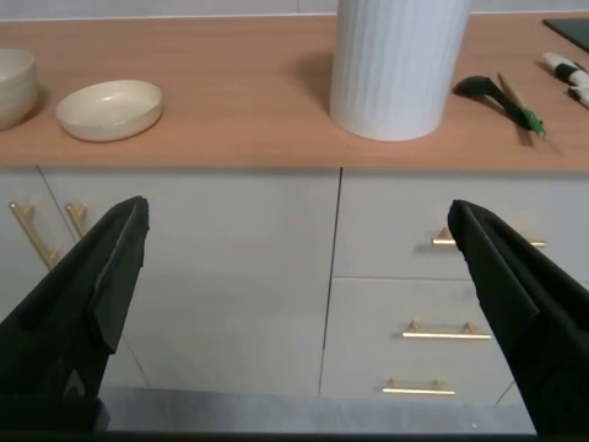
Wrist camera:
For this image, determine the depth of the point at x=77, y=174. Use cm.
52.7 centimeters
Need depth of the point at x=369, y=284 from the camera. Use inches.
26.1 inches
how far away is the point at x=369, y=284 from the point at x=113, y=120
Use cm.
46.3 centimeters
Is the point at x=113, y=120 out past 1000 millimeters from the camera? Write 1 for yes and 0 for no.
0
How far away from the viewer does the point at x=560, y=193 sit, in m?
0.528 meters
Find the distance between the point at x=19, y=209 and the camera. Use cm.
55.3 centimeters
